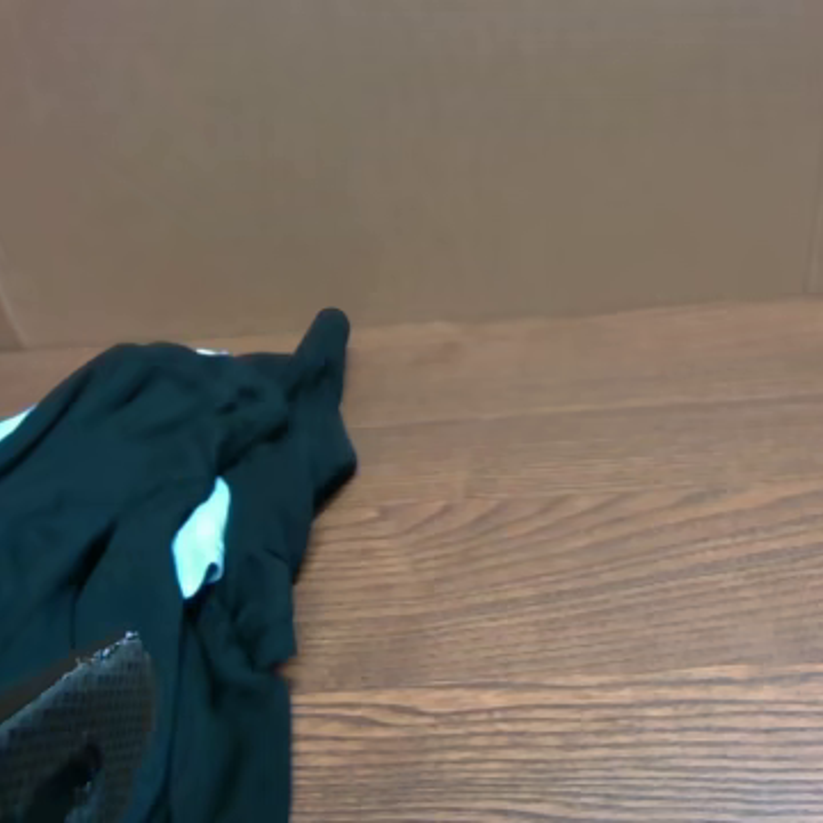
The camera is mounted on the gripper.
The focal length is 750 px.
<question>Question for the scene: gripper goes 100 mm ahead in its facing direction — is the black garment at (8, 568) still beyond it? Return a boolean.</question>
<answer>True</answer>
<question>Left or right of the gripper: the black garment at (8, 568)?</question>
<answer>Left.</answer>
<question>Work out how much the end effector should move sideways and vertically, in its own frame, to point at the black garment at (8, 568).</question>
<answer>215 mm to the left; 127 mm down.</answer>
